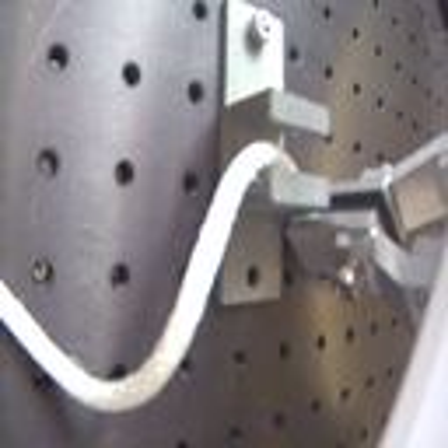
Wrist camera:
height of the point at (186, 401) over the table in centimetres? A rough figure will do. 0 centimeters
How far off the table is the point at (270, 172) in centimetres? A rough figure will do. 3 centimeters
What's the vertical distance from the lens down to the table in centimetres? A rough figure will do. 11 centimeters
